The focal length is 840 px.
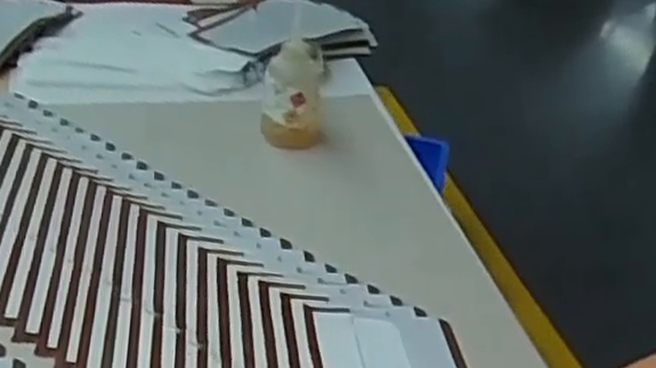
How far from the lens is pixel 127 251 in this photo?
742 mm

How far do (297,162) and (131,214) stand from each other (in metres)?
0.375

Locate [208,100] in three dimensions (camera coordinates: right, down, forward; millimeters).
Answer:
(-147, -102, 1036)

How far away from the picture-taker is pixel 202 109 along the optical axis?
3.407 feet

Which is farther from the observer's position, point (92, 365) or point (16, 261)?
point (16, 261)

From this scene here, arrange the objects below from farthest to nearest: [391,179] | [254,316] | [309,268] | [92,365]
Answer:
[391,179]
[309,268]
[254,316]
[92,365]

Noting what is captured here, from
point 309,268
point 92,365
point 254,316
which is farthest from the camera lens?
point 309,268

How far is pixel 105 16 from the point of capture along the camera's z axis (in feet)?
3.958

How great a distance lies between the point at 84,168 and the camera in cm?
85.8

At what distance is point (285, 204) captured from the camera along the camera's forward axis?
122.2 cm

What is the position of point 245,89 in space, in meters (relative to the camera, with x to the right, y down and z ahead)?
(-0.103, -0.119, 1.058)

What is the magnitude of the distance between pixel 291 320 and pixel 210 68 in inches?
18.13

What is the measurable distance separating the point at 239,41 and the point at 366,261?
0.423 meters

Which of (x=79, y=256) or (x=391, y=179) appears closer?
(x=79, y=256)

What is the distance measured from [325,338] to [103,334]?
17.9 cm

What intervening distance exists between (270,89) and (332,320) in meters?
0.315

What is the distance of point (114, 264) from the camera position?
720mm

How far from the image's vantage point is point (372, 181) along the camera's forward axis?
3.941 ft

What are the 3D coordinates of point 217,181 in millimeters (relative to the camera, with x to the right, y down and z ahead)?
(-151, -3, 1147)

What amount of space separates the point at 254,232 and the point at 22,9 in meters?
0.566

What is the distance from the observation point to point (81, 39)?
1.100 meters

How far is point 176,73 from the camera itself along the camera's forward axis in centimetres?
105.3

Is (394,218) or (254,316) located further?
(394,218)
